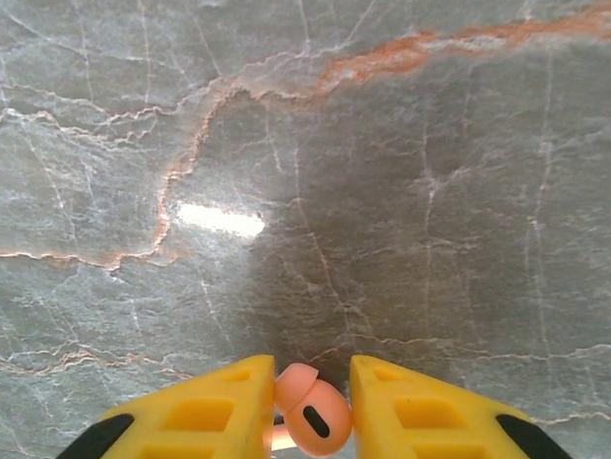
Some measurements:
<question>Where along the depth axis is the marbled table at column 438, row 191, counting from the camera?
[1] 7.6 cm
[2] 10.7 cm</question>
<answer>1</answer>
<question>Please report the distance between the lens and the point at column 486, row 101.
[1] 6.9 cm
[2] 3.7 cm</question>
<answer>1</answer>
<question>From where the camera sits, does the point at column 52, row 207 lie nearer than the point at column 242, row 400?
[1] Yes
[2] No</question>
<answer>2</answer>
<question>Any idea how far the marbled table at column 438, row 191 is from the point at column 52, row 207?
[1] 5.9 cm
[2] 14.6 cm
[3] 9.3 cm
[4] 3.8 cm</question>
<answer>3</answer>
